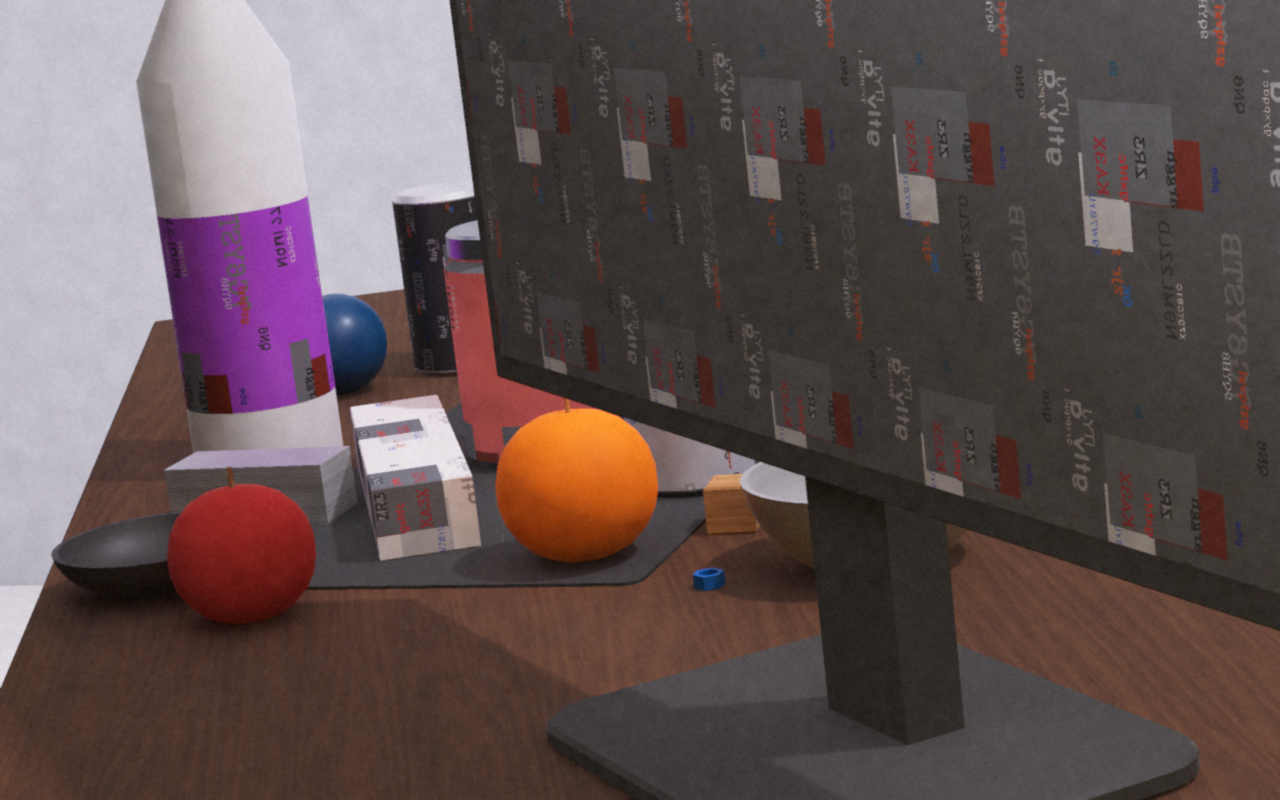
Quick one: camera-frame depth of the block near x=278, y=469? It's roughly 1.40 meters from the lens.
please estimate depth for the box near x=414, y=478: It's roughly 1.32 meters from the lens.
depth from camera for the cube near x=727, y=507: About 1.29 meters from the camera.
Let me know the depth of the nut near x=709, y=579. About 1.21 meters from the camera.
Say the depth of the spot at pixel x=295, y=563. The camera is 1.22 meters from the spot at pixel x=295, y=563.
